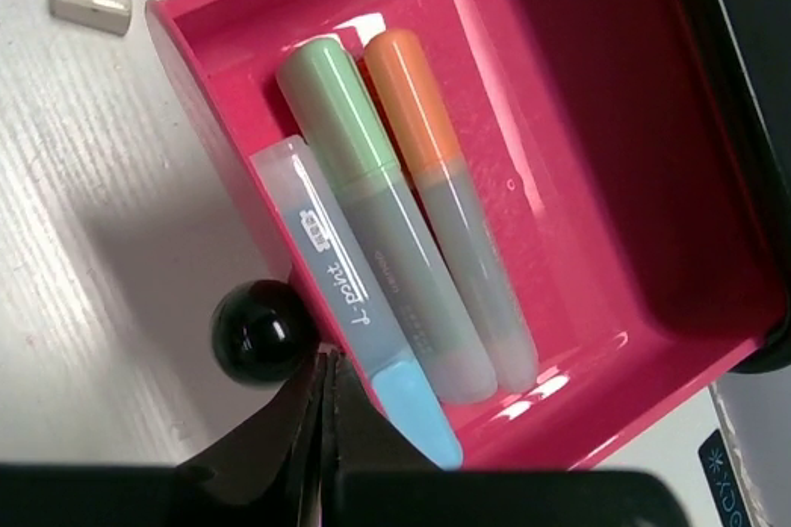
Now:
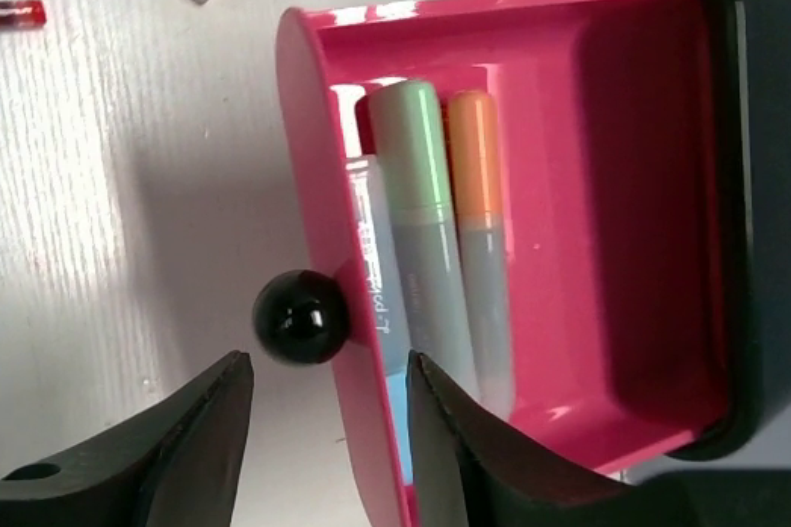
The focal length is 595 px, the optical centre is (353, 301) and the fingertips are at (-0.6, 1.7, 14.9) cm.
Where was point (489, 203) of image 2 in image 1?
[440, 150]
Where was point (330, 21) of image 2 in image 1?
[190, 3]
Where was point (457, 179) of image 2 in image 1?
[398, 133]
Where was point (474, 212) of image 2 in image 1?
[426, 165]
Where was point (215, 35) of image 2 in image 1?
[146, 62]
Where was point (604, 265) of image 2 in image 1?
[604, 178]
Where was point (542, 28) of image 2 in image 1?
out of view
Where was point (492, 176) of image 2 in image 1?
[434, 118]
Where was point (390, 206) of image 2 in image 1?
[333, 185]
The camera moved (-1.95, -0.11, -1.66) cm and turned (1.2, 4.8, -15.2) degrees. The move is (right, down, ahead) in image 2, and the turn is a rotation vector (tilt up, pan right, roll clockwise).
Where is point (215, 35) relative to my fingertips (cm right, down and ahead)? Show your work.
Match in image 1: (146, 62)
Lens distortion: small
With the camera's turn undone = (146, 62) rotated by (-1.2, -4.8, 15.2) degrees = (162, 16)
Shift in x = 162 - 215 = -53 px
Pixels from centre = 162 - 353 = -191 px
Depth = (focal length * move right - pixels from centre * move ahead) / shift = (595 * (-1.95) - (-191) * (-1.66)) / (-53) = (-1160.25 - 317.06) / (-53) = -1477.31 / (-53) = 27.9 cm
Right of the camera = (x - centre x) * depth / focal length = (215 - 353) * 27.9 / 595 = -6.5 cm
Down from the camera = (y - centre y) * depth / focal length = (35 - 301) * 27.9 / 595 = -12.5 cm
Offset = (right, down, depth) - fingertips = (-6.5, -12.5, 27.9) - (-0.6, 1.7, 14.9) = (-5.9, -14.2, 13.0) cm
Would the fingertips close on that exact spot? no
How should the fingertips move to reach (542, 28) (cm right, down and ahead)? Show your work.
Match in image 1: out of view, so can't triangulate
Depth by eye ~ 20.1 cm
Right of the camera = (x - centre x) * depth / focal length = (542 - 353) * 20.1 / 595 = 6.4 cm
Down from the camera = (y - centre y) * depth / focal length = (28 - 301) * 20.1 / 595 = -9.2 cm
Offset = (right, down, depth) - fingertips = (6.4, -9.2, 20.1) - (-0.6, 1.7, 14.9) = (7.0, -10.9, 5.2) cm
Would the fingertips close on that exact spot? no
